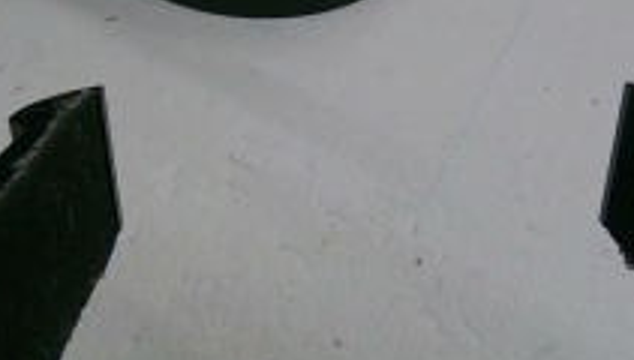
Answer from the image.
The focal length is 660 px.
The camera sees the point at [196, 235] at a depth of 20 centimeters.
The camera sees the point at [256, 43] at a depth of 26 centimeters.
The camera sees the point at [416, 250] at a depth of 20 centimeters.
